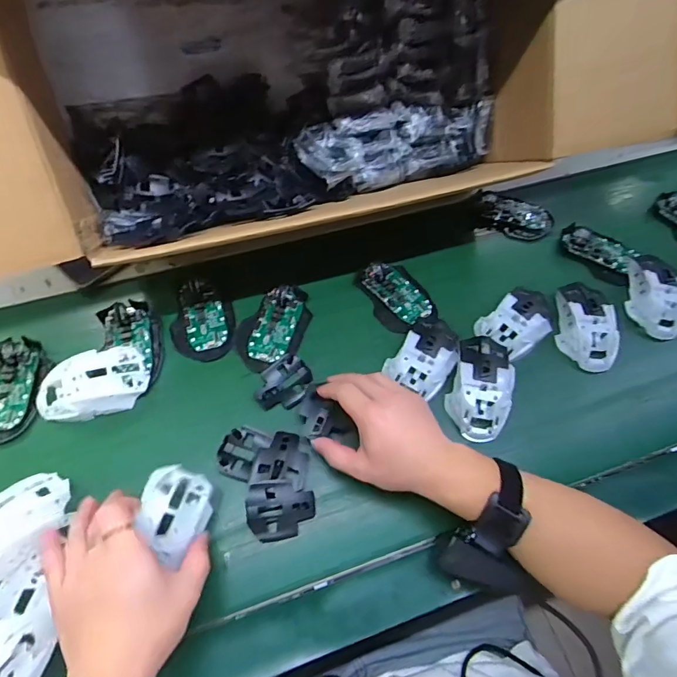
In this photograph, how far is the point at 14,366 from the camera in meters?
0.49

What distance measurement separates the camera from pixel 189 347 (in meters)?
0.52

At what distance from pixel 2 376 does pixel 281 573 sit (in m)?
0.36

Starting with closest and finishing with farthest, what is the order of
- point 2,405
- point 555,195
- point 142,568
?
point 142,568
point 2,405
point 555,195

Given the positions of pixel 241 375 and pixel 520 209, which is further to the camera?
pixel 520 209

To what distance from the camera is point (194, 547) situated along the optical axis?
38.8cm

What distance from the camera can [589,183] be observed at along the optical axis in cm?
80.1

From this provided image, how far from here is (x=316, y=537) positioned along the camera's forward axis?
43.7 cm

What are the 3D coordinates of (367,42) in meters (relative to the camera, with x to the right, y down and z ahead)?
(0.033, -0.336, 0.511)

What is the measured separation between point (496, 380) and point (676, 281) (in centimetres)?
27.7

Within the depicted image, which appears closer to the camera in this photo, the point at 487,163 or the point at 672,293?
the point at 672,293

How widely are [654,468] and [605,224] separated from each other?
1.589 ft

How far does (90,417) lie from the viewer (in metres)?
0.47

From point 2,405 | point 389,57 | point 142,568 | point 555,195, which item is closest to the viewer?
point 142,568

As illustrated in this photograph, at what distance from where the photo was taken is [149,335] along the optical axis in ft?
1.73

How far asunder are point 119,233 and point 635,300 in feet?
1.95

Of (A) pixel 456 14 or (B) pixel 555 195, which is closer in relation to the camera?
(A) pixel 456 14

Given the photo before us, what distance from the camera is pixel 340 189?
544mm

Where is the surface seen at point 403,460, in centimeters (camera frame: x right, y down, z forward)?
(5.8, 11.0, 40.4)

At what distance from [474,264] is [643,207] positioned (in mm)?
264

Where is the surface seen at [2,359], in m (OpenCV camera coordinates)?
(-0.362, 0.023, 0.485)

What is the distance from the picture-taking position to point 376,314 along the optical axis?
1.831 feet

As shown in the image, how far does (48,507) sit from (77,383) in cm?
12.0
